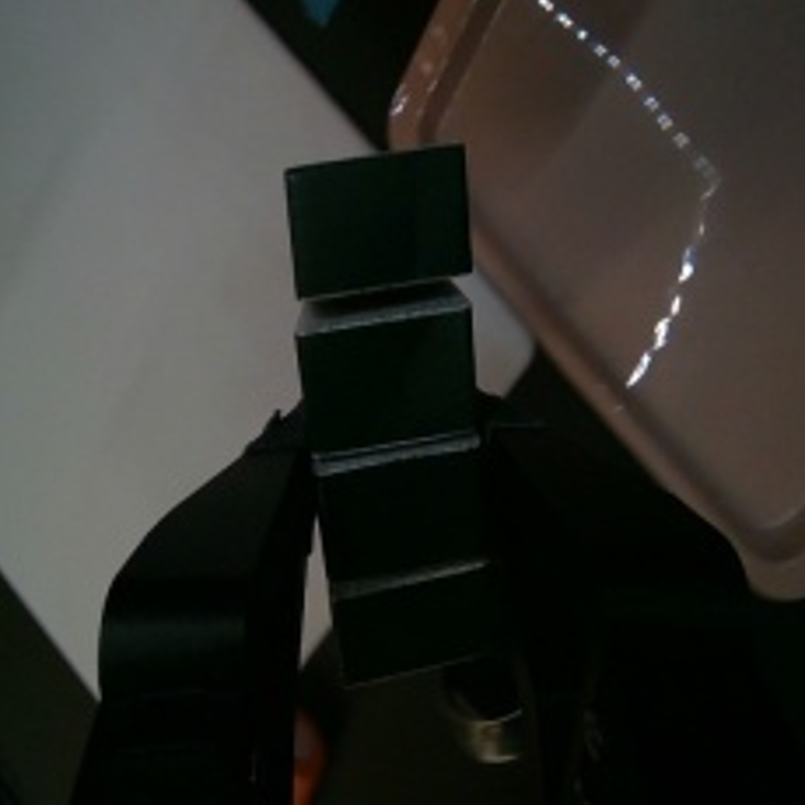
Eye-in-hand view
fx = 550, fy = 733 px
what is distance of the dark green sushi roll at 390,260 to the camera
The dark green sushi roll at 390,260 has a depth from the camera of 4.2 inches.

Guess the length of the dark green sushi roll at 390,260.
Measured end to end, the dark green sushi roll at 390,260 is approximately 1.3 inches.

